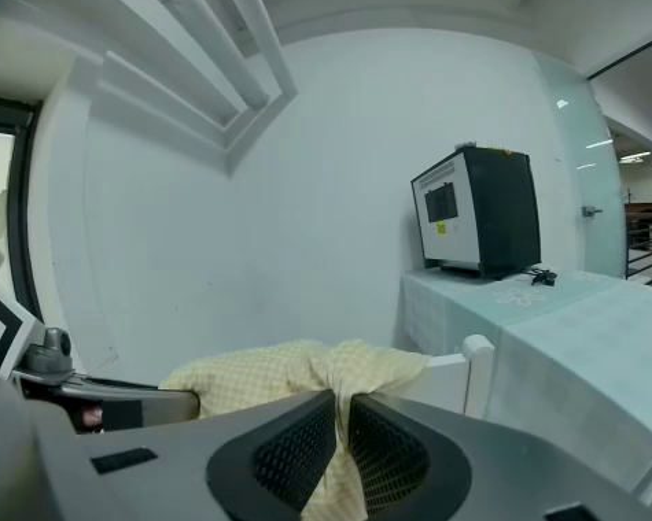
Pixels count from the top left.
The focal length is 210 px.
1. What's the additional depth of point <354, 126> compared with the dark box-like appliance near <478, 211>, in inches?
22.6
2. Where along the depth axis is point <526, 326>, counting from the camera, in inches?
11.8
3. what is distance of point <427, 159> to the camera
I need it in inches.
43.8
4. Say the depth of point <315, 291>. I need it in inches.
50.0
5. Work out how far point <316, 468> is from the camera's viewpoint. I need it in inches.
2.6
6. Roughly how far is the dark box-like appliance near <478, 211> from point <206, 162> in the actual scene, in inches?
54.3
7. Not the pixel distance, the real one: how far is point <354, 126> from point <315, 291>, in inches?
41.0
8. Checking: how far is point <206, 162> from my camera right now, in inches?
44.0
